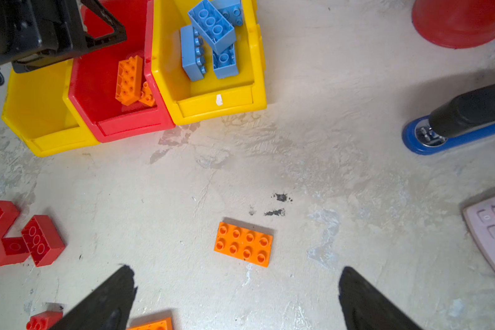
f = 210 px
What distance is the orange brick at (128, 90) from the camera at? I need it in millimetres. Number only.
309

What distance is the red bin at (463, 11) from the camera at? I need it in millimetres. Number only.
204

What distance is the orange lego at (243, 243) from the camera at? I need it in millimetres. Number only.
237

